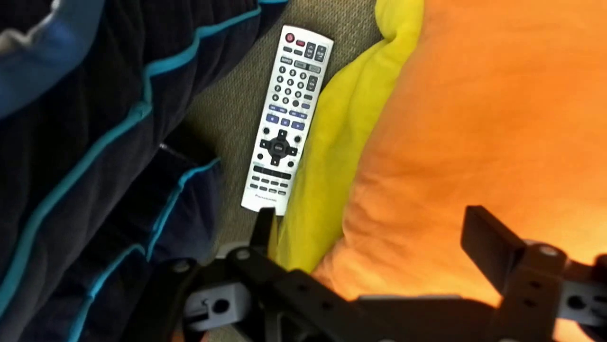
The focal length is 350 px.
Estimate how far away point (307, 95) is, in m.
0.340
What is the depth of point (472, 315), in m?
0.089
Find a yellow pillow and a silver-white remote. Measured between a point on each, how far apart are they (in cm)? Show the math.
Yellow pillow: pixel (359, 88), depth ≈ 30.3 cm
Silver-white remote: pixel (304, 48), depth ≈ 32.9 cm
Offset in the image plane ≈ 6.5 cm
Depth offset = 32.9 - 30.3 = 2.6 cm
Straight-line distance = sqrt(offset in the image plane^2 + depth offset^2) = sqrt(6.5^2 + 2.6^2) = 7.0 cm
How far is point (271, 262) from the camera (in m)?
0.111
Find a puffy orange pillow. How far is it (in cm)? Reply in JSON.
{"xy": [487, 139], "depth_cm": 17.1}
